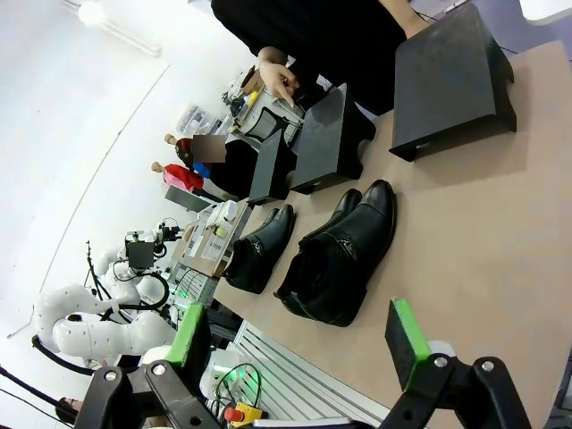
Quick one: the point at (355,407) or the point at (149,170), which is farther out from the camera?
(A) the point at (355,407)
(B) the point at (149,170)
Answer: B
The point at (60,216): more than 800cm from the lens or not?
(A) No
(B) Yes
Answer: A
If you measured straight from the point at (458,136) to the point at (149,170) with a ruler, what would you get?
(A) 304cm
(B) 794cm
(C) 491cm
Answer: C
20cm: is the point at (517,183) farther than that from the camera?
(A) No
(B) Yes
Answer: B
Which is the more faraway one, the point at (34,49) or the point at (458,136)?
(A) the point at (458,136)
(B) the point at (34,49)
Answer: B
